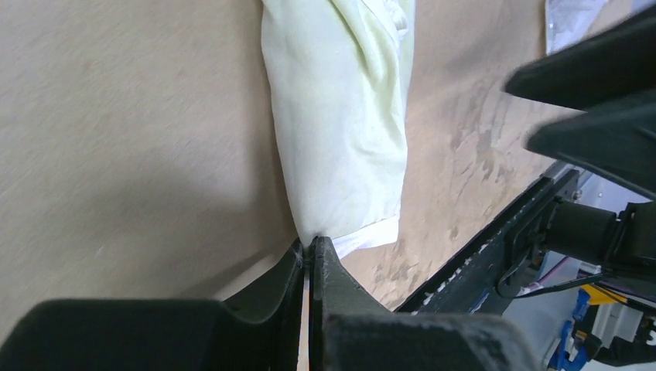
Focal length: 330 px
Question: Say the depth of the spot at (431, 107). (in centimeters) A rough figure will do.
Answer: Approximately 21 cm.

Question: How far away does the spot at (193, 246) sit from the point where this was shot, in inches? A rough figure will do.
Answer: Approximately 5 in.

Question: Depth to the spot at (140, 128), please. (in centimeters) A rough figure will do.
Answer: I'd estimate 11 cm.

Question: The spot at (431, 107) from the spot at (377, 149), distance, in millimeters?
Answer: My estimate is 74 mm.

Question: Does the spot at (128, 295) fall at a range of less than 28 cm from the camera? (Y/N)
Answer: Y

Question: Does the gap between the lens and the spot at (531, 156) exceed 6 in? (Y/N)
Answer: Y

